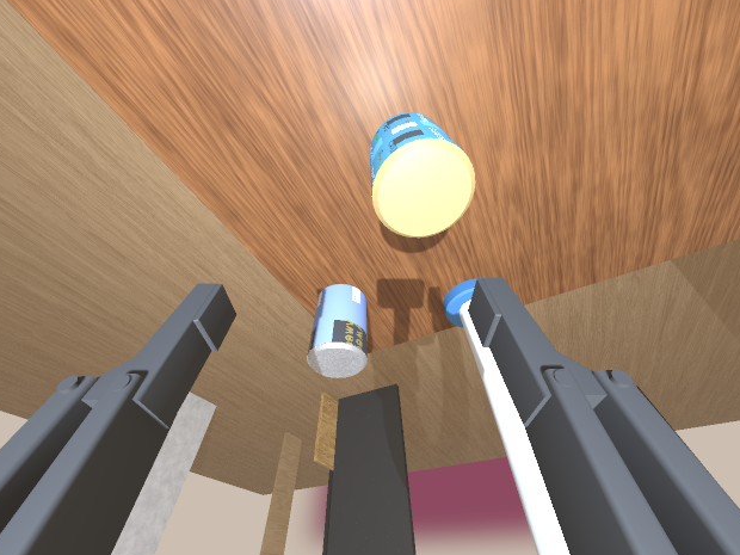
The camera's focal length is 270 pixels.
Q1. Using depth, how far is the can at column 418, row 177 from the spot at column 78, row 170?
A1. 169.9 cm

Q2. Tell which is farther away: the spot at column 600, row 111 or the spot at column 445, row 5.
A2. The spot at column 600, row 111

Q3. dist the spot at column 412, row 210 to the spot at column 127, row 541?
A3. 284.6 cm

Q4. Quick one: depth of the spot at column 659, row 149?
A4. 28.1 cm

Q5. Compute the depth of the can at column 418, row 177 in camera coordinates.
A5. 18.4 cm

